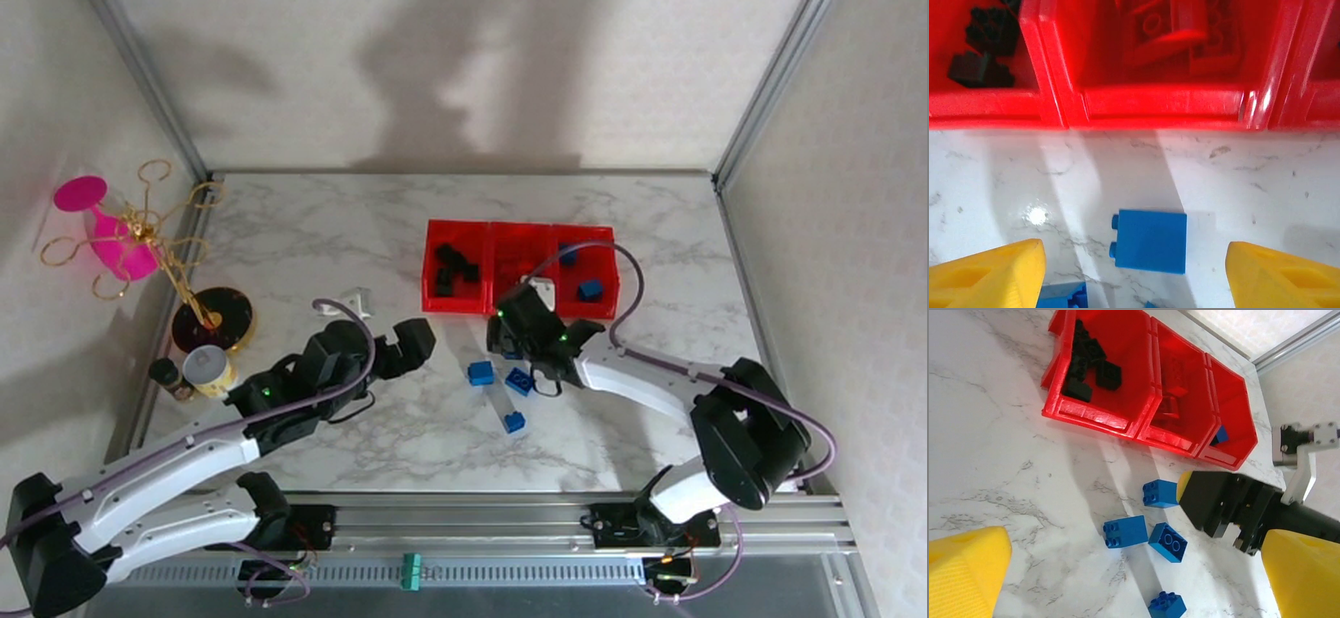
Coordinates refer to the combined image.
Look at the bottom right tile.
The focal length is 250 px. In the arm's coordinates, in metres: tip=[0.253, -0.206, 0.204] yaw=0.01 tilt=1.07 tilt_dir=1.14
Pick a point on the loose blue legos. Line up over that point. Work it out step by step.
Loose blue legos: at (1125, 531)
Where the gripper would land: (1011, 555)
Error right in the picture ≈ 0.108 m
Error up in the picture ≈ 0.030 m
Picture right, in the arm's axes = (cos(yaw), sin(yaw)) = (cos(0.01), sin(0.01)) = (1.000, 0.010)
Picture up, in the arm's axes = (-sin(yaw), cos(yaw)) = (-0.010, 1.000)
Move = error right × picture right + error up × picture up = 0.108 × (1.000, 0.010) + 0.030 × (-0.010, 1.000) = (0.108, 0.031) m
Target = tip + move = (0.253, -0.206) + (0.108, 0.031) = (0.361, -0.175) m
Distance to move = √(0.108² + 0.031²) = 0.112 m
Already lined up (within 0.02 m)? 0.112 ≥ 0.02, so no
